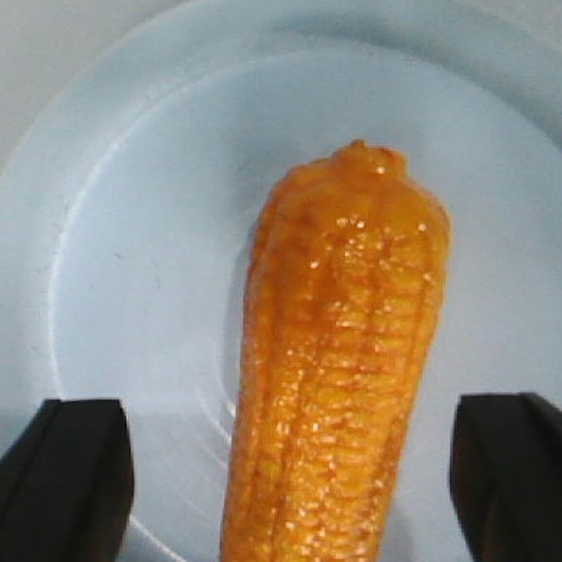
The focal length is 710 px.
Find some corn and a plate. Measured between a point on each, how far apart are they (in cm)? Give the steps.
Corn: pixel (351, 240), depth ≈ 13.8 cm
Plate: pixel (130, 194), depth ≈ 19.1 cm
Gap across the image ≈ 5.6 cm
Depth gap = 19.1 - 13.8 = 5.3 cm
Distance = √(gap across the image² + depth gap²) = √(5.6² + 5.3²) = 7.7 cm
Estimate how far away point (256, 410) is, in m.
0.151
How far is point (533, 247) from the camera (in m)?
0.173
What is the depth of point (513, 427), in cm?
10.1
